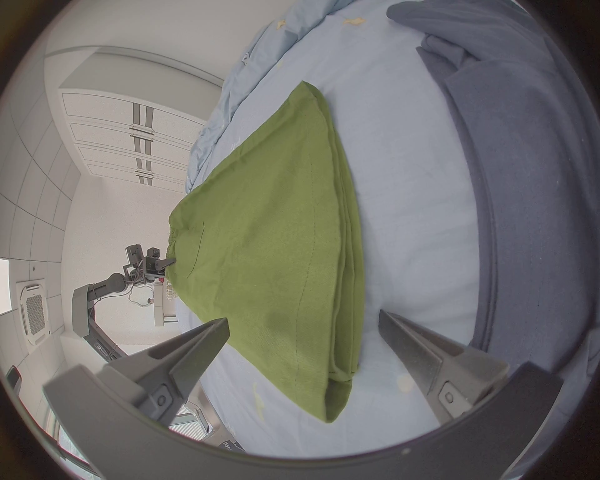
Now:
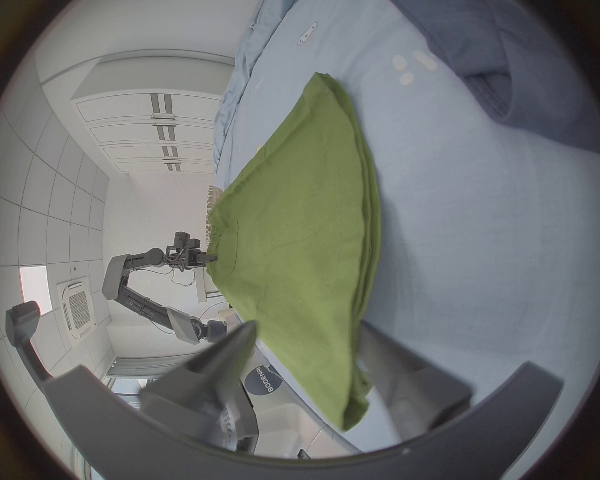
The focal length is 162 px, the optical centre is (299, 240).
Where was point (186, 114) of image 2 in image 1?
[165, 132]
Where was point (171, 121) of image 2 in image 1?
[149, 135]
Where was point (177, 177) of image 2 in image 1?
[147, 191]
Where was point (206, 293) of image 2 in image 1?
[164, 317]
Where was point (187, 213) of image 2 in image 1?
[152, 231]
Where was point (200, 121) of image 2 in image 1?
[178, 141]
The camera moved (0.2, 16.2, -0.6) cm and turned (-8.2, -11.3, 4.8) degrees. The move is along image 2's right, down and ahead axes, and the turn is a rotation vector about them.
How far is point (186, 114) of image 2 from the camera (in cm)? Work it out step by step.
In image 1: (165, 132)
Lens distortion: too large to triangulate
Estimated depth: about 104.2 cm
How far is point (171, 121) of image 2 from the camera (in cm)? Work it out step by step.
In image 1: (149, 135)
Lens distortion: too large to triangulate
Estimated depth: about 105.2 cm
